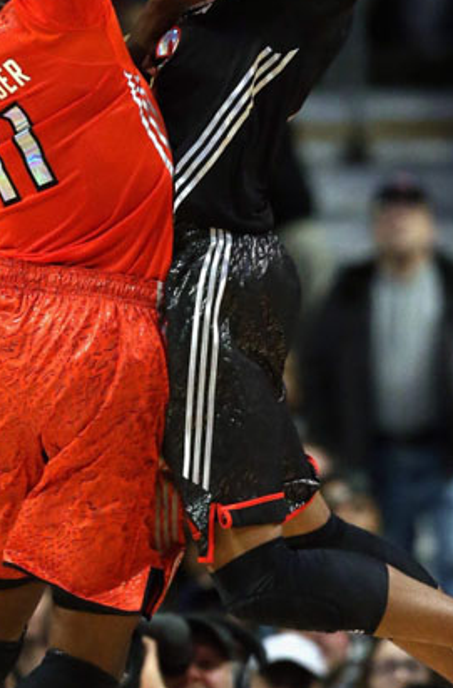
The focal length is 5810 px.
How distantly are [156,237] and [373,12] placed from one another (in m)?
20.7

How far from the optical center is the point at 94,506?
40.6 ft

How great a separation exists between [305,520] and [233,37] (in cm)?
110

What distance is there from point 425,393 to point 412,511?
51 centimetres

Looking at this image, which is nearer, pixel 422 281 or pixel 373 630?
pixel 373 630

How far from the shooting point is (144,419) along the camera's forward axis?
12.5m

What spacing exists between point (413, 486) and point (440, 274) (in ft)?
3.11

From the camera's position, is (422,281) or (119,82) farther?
(422,281)

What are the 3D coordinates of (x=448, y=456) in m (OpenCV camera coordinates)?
(0.94, 0.48, 24.66)

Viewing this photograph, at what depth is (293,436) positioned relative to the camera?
1274cm

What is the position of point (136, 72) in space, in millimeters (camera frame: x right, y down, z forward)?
(-196, -591, 12623)

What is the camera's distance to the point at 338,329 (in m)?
24.6

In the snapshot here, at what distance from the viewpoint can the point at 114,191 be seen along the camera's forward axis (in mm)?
12487

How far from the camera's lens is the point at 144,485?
12538 mm

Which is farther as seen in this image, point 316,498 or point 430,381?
point 430,381

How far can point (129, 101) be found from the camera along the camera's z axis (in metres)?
12.5

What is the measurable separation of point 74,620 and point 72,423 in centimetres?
43

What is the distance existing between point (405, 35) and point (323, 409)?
8.55m

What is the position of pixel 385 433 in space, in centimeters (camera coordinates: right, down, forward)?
(68, 38, 2478)

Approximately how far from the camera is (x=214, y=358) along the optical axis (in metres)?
12.6

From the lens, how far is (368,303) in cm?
2479
